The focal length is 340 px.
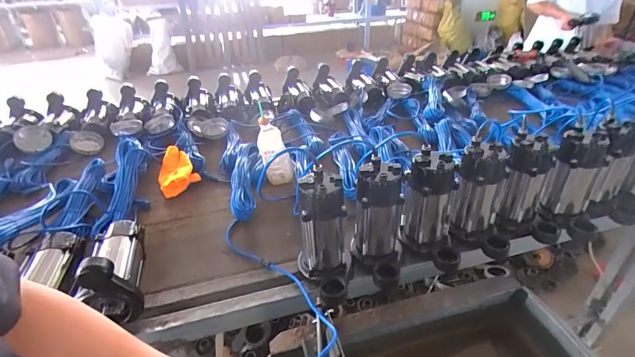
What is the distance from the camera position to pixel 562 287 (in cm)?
159.0

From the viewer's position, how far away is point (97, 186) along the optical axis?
988mm

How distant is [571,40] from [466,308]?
173.3 centimetres

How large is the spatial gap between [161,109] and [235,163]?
0.510m

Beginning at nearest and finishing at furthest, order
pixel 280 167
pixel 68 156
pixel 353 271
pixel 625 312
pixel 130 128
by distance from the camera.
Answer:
1. pixel 353 271
2. pixel 280 167
3. pixel 68 156
4. pixel 130 128
5. pixel 625 312

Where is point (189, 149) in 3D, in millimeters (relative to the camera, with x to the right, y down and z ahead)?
(-425, -96, 1135)

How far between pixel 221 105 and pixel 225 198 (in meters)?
0.588

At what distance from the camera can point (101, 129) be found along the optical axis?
1.259 m

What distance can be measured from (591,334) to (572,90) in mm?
978

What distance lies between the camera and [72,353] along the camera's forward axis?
34.9 centimetres

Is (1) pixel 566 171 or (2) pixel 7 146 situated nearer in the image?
(1) pixel 566 171

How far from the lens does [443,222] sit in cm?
74.9

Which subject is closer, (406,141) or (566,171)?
(566,171)

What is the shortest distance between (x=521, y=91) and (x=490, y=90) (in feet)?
0.380

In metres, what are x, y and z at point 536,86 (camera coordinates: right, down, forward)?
(0.965, -0.404, 1.508)

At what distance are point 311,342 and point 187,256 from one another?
0.377m

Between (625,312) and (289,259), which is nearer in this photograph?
(289,259)

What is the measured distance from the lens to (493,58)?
1684 millimetres

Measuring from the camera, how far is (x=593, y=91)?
1.443m

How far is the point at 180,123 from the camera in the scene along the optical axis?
3.986ft

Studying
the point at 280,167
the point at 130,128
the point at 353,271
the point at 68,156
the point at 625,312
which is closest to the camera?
the point at 353,271

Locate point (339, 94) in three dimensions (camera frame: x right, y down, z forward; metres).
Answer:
(0.091, -0.355, 1.450)

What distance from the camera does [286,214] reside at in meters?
0.905
